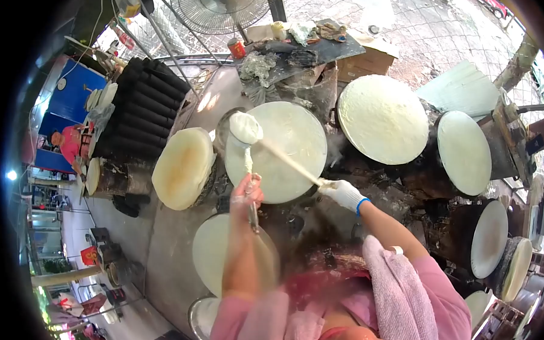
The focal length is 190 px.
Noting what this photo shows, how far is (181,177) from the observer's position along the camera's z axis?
0.79m

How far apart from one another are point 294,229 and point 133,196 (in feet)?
6.59

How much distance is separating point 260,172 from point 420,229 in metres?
1.33

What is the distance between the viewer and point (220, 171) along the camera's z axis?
895mm

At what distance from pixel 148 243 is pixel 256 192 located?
2161 mm

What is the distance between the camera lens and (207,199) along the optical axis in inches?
34.49

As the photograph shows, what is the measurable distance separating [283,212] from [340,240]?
0.72m

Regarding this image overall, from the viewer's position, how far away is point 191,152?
79.2cm

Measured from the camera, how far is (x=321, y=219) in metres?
1.35

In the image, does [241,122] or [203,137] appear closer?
[241,122]

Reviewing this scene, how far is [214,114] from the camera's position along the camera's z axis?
186.0 centimetres

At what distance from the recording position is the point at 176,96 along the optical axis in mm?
1523

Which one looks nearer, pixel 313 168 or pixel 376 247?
pixel 376 247

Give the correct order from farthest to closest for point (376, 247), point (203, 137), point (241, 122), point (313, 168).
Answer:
1. point (203, 137)
2. point (313, 168)
3. point (241, 122)
4. point (376, 247)

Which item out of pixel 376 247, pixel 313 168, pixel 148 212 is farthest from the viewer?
pixel 148 212

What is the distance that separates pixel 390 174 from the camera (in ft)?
3.23

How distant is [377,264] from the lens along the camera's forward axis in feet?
0.81

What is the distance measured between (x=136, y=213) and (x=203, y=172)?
1.96m

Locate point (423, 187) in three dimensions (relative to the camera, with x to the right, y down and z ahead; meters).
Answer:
(0.792, 0.074, 0.734)

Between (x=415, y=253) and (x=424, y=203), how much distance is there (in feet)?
2.85

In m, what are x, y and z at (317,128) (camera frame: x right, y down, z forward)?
(0.160, -0.154, 0.650)

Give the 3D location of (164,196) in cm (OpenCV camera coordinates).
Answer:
(-55.0, 11.9, 82.3)
